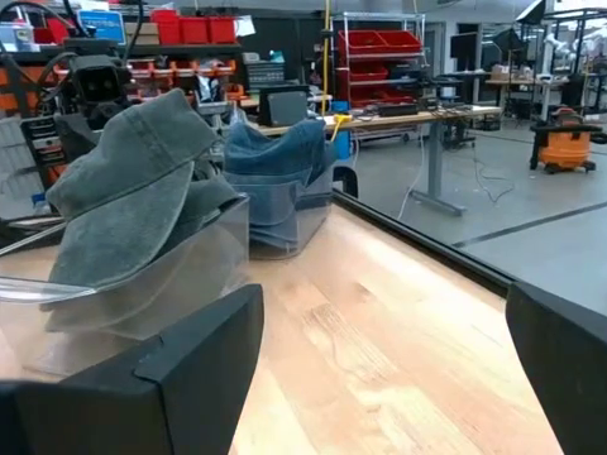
Query: How far does pixel (569,180) lie from the point of view of this shot?
Result: 354.1 centimeters
Query: From the camera, how far is pixel (80,266)?
Result: 33.4 centimeters
Query: how much further is pixel (530,254) than pixel (56,157) from the cam
Result: 175.1 centimeters
Query: What is the distance between pixel (243,223) and pixel (80,266), measured point to point?
Result: 18.1 centimeters
Query: Tell me the distance from the camera to pixel (596,389).
Result: 6.8 centimeters
Query: What's the distance from my viewpoint to pixel (243,223)?
Result: 47.8 centimeters
Query: Is the camera more than 200 centimeters away from pixel (275,57)?
Result: yes
